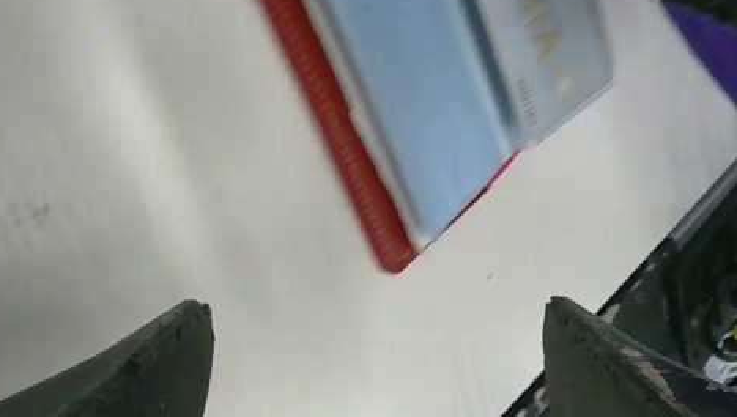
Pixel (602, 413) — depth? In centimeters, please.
10.6 cm
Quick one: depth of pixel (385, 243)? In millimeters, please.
217 mm
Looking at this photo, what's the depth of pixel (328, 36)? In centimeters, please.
19.7 cm
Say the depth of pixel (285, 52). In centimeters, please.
19.3 cm
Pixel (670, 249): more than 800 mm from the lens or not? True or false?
false
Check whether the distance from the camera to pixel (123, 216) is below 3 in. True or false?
false
